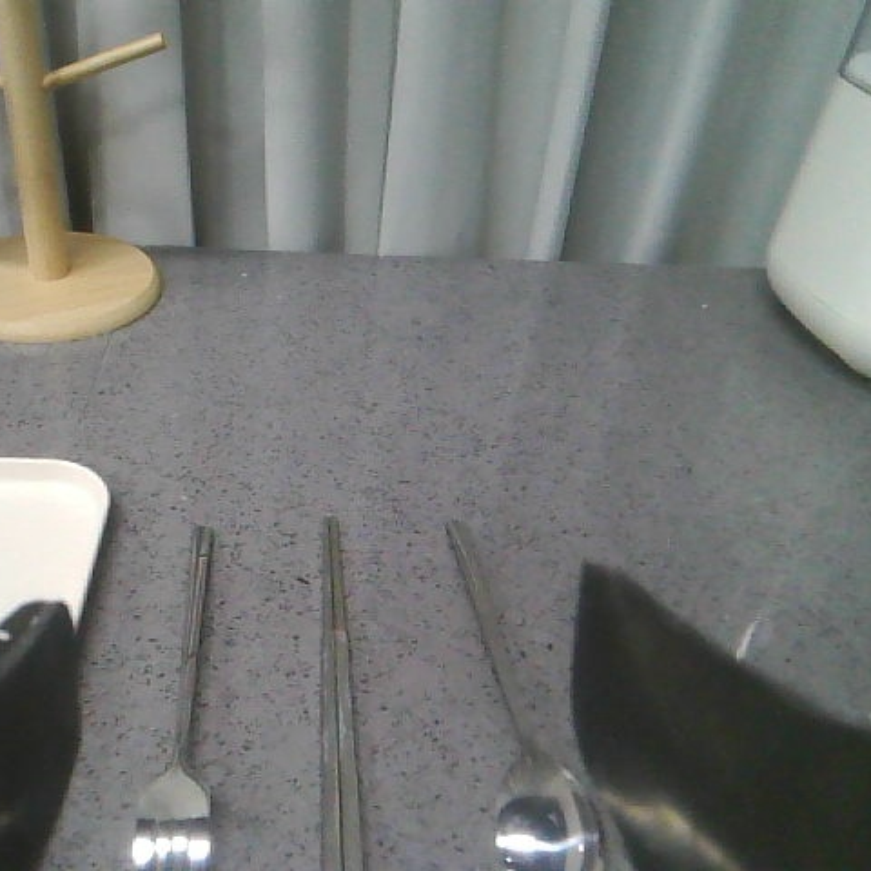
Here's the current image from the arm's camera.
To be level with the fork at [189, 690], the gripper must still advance 18.9 cm.
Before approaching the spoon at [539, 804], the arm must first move 7.6 cm right and 16.9 cm down.
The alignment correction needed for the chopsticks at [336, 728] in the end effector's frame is 0.4 cm right and 15.9 cm down.
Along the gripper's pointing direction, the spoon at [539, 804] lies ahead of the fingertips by 15.2 cm.
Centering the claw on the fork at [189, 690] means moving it 5.3 cm left and 15.1 cm down.
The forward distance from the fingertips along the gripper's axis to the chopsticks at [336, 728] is 17.8 cm.
